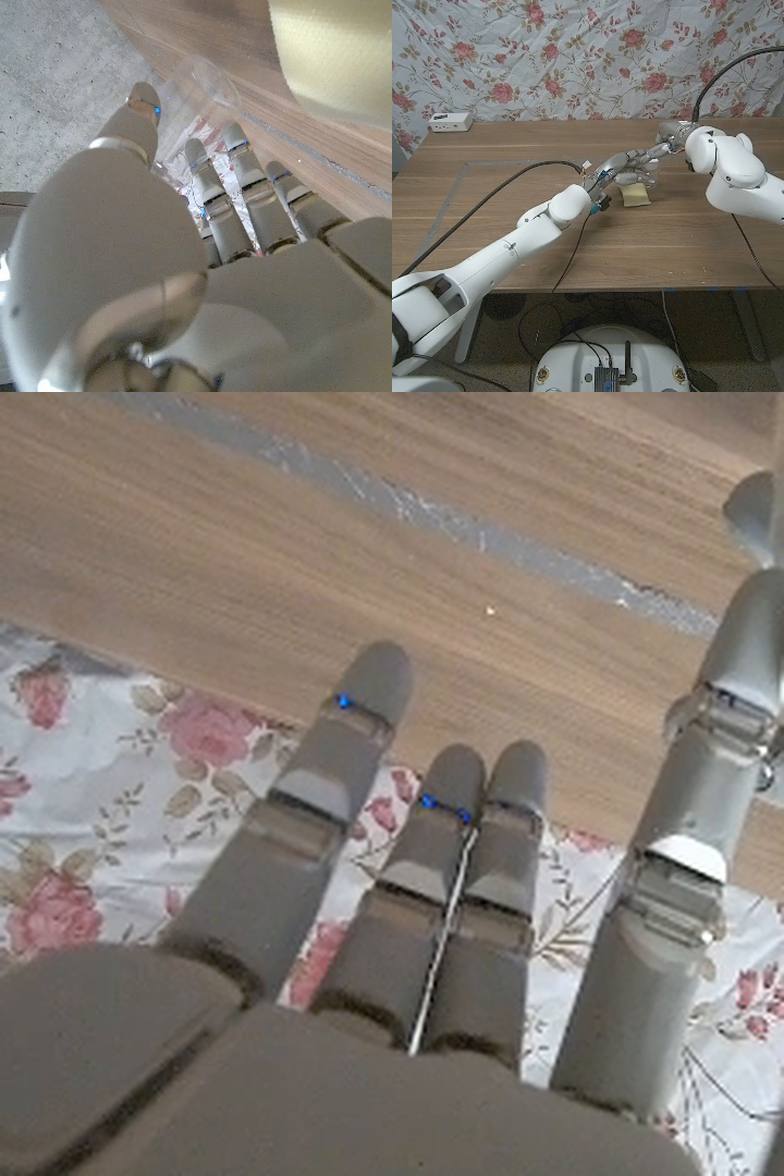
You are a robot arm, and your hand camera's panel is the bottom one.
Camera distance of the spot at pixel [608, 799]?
50.8 cm
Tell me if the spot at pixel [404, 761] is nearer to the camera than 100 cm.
Yes
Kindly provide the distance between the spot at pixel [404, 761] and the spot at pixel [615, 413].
32.6 cm
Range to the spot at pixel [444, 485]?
31.9 cm
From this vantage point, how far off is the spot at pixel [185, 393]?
33.0 cm
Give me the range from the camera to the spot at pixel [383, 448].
31.4 cm
